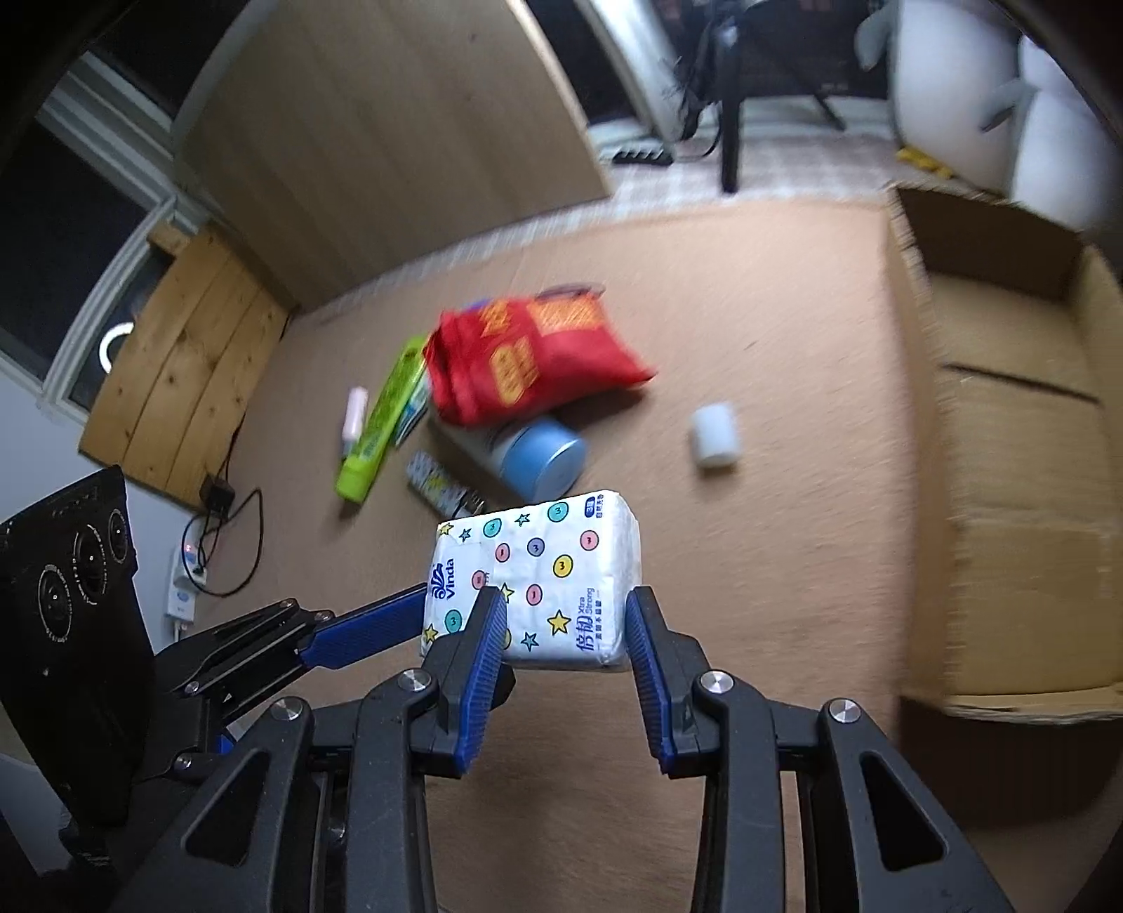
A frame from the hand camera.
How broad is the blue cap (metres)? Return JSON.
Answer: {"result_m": 0.039}
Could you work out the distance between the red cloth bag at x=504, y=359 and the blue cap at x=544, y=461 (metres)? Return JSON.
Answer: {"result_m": 0.059}
